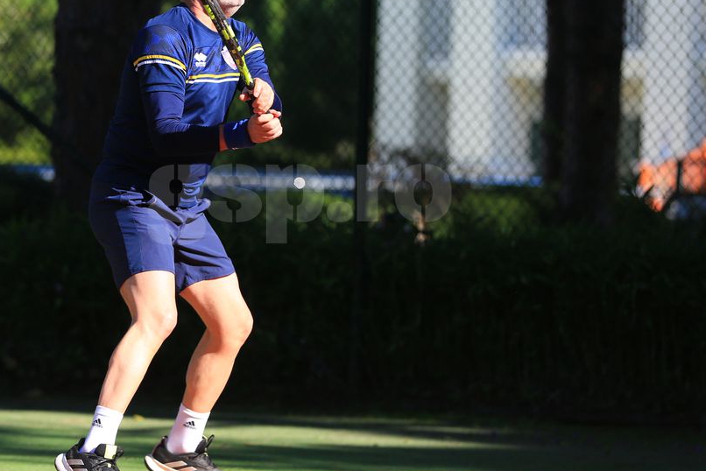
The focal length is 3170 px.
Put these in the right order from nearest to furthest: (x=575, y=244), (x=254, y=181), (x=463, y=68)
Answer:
(x=575, y=244)
(x=254, y=181)
(x=463, y=68)

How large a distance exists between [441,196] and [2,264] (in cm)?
388

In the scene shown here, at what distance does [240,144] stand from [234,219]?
346 inches

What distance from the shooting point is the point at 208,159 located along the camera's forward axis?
1144 centimetres

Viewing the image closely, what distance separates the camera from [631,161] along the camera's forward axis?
136ft

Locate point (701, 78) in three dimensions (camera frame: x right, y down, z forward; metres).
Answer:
(5.53, -2.50, 50.42)

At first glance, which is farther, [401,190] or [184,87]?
[401,190]

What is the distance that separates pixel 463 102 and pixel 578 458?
46.3 meters

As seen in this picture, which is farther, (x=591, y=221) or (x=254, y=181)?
(x=254, y=181)

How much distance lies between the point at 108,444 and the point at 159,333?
0.44 metres

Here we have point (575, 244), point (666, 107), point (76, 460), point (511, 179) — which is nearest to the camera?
point (76, 460)

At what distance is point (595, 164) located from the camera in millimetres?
24969

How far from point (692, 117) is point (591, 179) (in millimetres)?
26651

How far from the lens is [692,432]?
17609 mm

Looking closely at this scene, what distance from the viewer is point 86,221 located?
19.7 meters

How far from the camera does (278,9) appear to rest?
237ft

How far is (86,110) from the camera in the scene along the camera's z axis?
2223 centimetres

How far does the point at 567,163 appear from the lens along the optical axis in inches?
988

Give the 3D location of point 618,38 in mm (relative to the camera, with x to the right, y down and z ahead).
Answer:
(2077, -1544, 24774)

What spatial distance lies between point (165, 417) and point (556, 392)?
2.24m

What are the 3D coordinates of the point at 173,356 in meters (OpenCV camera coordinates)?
(-1.09, 0.74, 19.20)

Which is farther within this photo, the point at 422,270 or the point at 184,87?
the point at 422,270

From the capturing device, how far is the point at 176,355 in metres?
19.2
